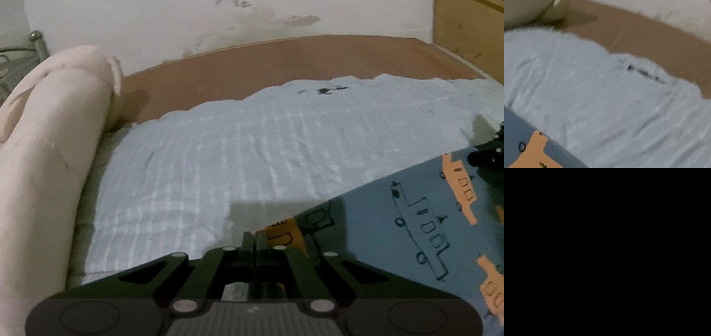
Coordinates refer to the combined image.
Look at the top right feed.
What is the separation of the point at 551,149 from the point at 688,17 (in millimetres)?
1119

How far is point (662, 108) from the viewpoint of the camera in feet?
0.980

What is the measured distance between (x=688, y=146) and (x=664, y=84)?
154 mm

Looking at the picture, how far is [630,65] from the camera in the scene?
1.362 feet

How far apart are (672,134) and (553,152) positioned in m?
0.152

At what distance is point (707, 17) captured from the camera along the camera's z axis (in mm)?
996

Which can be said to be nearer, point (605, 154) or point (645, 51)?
point (605, 154)

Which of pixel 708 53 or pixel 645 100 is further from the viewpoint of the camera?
pixel 708 53

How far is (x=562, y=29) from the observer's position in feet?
2.647

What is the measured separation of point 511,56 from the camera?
412 mm

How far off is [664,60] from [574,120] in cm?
45.9

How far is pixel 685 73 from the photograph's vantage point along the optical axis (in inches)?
23.04

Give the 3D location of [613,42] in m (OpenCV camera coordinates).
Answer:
(0.023, -0.147, 0.726)

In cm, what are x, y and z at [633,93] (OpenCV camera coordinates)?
(3.9, 1.4, 32.6)

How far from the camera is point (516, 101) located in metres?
0.281

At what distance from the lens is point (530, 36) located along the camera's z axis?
1.747ft

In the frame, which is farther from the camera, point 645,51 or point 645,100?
point 645,51

